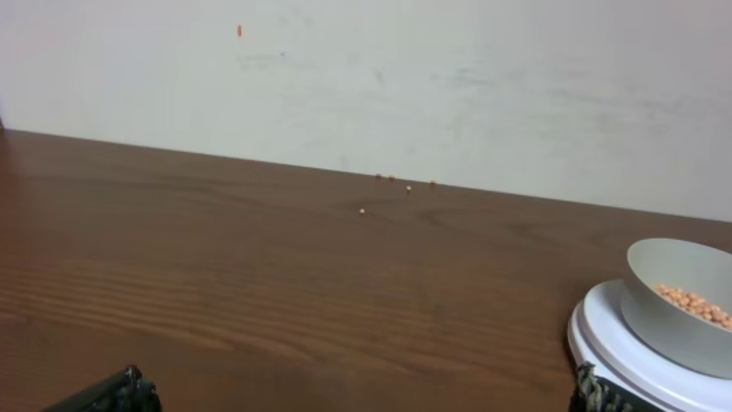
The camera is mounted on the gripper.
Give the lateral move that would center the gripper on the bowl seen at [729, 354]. 22.5 centimeters right
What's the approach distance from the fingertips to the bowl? 14.1 centimeters
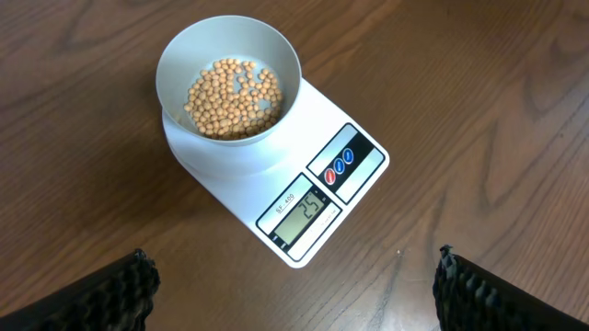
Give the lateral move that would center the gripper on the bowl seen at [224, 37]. 6.7 centimeters left
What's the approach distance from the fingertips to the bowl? 23.0 centimeters
